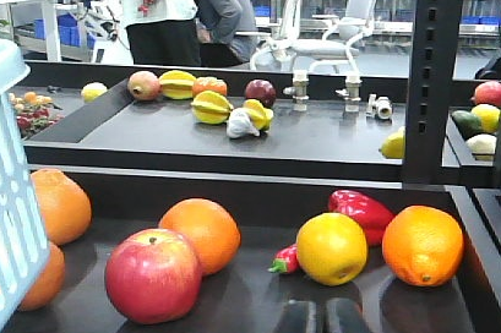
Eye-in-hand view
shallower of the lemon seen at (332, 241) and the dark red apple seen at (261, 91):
lemon
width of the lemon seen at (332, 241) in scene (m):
0.082
